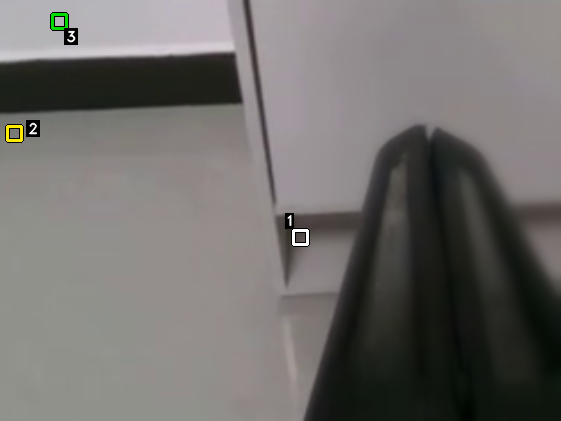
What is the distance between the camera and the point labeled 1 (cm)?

As far as I can tell, the point labeled 1 is 60 cm from the camera.

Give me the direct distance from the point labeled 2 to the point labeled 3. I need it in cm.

Taking depth into account, the point labeled 2 and the point labeled 3 are 12 cm apart.

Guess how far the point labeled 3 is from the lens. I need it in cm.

Seen from the camera, the point labeled 3 lies at a depth of 64 cm.

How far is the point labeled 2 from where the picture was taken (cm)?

In this image, the depth of the point labeled 2 is roughly 69 cm.

